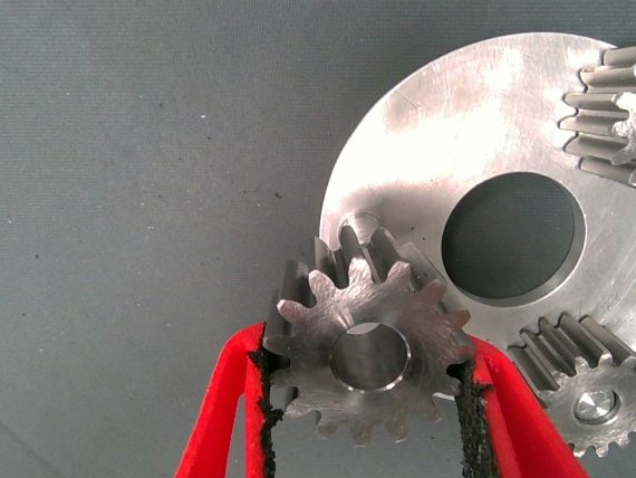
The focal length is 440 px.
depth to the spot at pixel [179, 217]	16 centimetres
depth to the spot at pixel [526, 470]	7 centimetres
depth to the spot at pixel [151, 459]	20 centimetres
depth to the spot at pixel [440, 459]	19 centimetres
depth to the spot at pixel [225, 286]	17 centimetres
